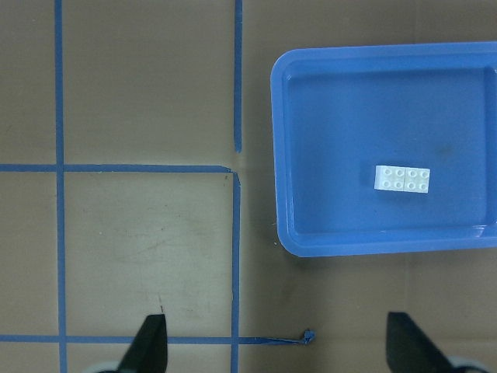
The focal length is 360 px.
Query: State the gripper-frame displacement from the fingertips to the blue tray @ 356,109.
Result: Right: 5.1 inches, up: 5.0 inches and forward: 13.7 inches.
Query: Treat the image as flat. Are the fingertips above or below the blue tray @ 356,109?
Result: Below.
